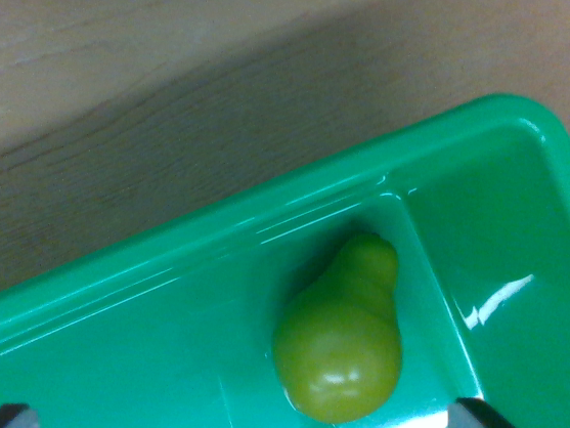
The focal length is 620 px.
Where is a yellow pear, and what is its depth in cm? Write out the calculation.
Location: (337, 348)
Edge pixels: (276, 330), (397, 326)
Size in pixels = sqrt((397 - 276)^2 + (330 - 326)^2) = 121 px
Actual size ≈ 5.9 cm
Distance = focal length * actual size / size in pixels = 620 * 5.9 / 121 = 30.2 cm
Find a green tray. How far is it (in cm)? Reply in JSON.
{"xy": [147, 333], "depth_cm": 34.6}
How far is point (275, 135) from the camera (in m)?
0.35
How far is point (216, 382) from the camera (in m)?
0.35
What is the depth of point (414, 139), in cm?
22.7
